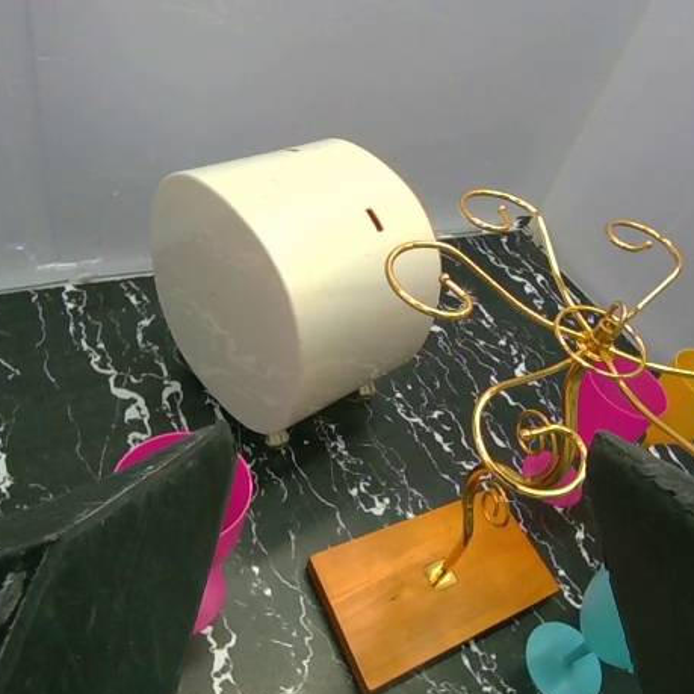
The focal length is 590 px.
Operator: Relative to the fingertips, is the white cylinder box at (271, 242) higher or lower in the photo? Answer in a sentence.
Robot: The white cylinder box at (271, 242) is higher in the photo.
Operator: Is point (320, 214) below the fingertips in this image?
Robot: No.
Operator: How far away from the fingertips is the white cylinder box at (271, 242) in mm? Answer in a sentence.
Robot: Distance from the claw tips to the white cylinder box at (271, 242) is estimated at 321 millimetres.
